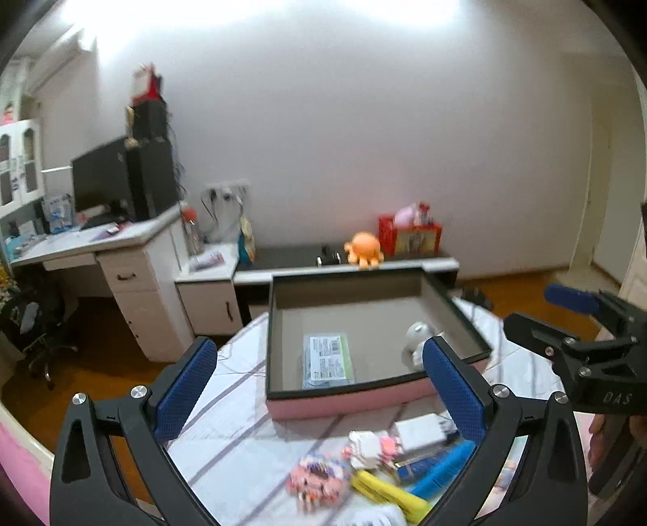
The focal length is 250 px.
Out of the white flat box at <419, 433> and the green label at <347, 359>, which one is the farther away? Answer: the green label
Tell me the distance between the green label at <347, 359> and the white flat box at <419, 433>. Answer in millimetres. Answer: 126 millimetres
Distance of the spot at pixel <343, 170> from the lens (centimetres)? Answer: 127.7 centimetres
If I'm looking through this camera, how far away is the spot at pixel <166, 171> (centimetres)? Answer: 103.0 centimetres
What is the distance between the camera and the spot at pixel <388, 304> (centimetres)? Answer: 43.1 centimetres
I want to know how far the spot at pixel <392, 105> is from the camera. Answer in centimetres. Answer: 112.1 centimetres
